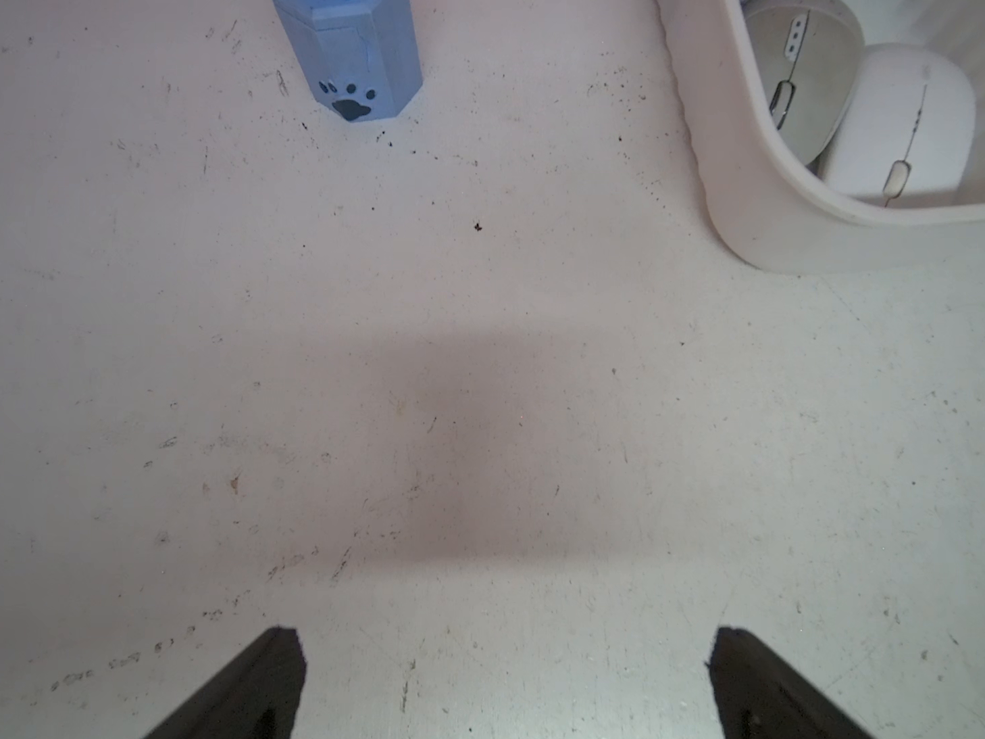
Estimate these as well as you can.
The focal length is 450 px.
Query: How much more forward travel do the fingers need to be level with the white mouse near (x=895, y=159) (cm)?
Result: 17.0 centimeters.
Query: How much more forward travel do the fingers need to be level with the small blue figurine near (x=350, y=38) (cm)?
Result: 18.4 centimeters.
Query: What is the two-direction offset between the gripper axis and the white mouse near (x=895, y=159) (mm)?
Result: 180 millimeters right, 86 millimeters up.
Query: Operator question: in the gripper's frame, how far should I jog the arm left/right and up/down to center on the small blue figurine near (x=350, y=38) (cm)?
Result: 6.8 centimeters left, 13.1 centimeters up.
